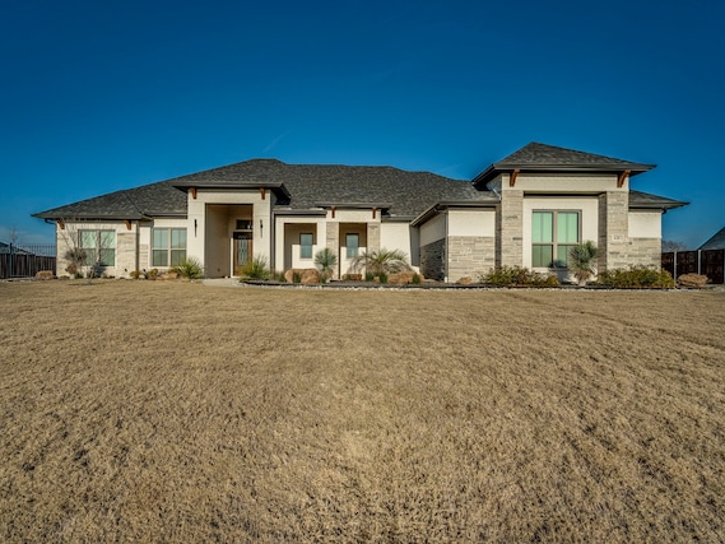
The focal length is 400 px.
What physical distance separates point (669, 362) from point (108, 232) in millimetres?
21682

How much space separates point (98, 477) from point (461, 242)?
14033mm

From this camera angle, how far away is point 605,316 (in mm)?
8161

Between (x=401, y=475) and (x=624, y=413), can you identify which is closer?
(x=401, y=475)

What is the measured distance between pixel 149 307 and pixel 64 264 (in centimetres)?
1441

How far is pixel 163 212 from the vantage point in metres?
19.3

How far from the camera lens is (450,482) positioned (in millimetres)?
3000

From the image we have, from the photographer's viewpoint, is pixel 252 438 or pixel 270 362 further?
pixel 270 362

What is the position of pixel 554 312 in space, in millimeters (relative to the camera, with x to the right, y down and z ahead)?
(4014, 852, 8560)

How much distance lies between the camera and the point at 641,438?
3569 millimetres

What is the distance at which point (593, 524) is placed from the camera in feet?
8.66

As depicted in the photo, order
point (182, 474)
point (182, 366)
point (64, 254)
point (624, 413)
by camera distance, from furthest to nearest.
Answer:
1. point (64, 254)
2. point (182, 366)
3. point (624, 413)
4. point (182, 474)

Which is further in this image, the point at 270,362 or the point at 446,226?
the point at 446,226

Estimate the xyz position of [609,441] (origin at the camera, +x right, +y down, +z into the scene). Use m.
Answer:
(2.12, 1.46, 3.53)

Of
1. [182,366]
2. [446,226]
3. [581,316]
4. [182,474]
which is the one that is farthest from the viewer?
[446,226]

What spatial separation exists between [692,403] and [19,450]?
20.2 ft

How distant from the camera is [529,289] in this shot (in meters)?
13.0

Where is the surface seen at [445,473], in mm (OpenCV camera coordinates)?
(626, 1529, 3087)

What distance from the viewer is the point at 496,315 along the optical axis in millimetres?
8227

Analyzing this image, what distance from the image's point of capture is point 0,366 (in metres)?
4.72

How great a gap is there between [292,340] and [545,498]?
4.06 meters

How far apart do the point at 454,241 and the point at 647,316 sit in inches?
308

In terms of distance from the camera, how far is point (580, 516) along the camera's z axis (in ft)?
8.87
